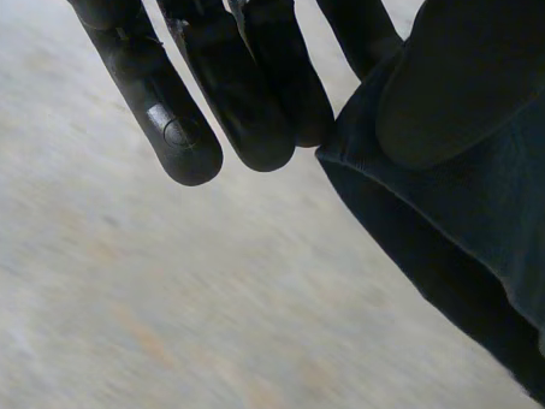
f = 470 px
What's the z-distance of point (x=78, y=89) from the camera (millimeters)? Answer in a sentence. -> The picture puts point (x=78, y=89) at a depth of 728 mm.
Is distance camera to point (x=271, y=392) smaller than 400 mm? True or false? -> False.
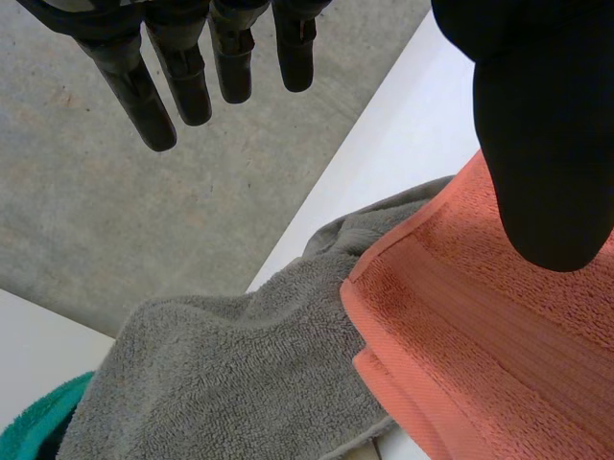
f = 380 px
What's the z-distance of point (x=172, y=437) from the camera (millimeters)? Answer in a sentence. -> The picture puts point (x=172, y=437) at a depth of 242 mm.
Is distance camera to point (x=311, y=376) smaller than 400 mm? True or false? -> True.
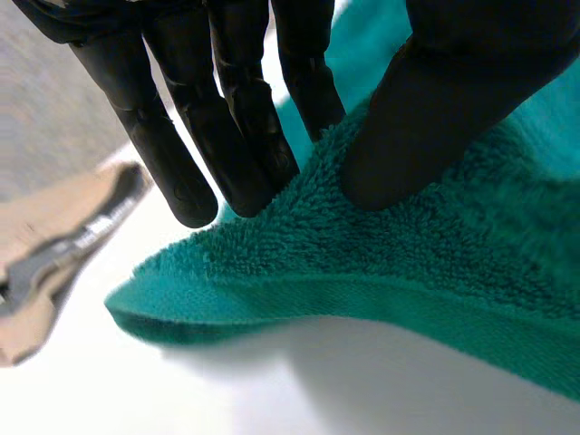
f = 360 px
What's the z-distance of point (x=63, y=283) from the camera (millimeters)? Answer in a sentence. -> The picture puts point (x=63, y=283) at a depth of 309 mm.
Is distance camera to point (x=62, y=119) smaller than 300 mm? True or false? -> False.
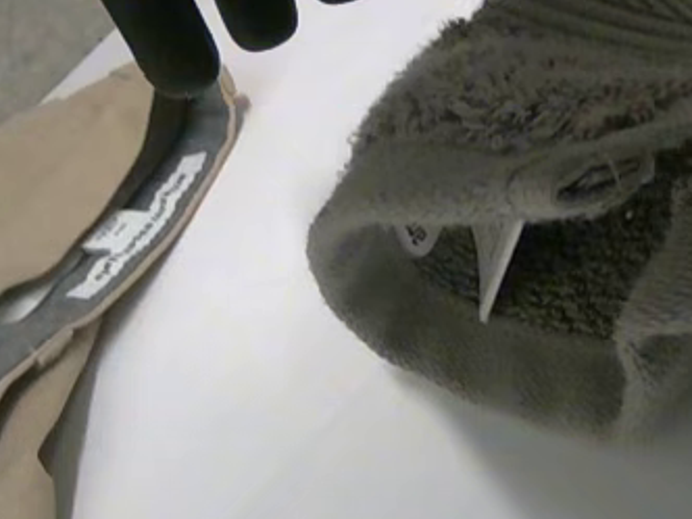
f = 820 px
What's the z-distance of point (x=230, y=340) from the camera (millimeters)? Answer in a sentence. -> The picture puts point (x=230, y=340) at a depth of 238 mm.
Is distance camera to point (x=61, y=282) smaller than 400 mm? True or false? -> True.
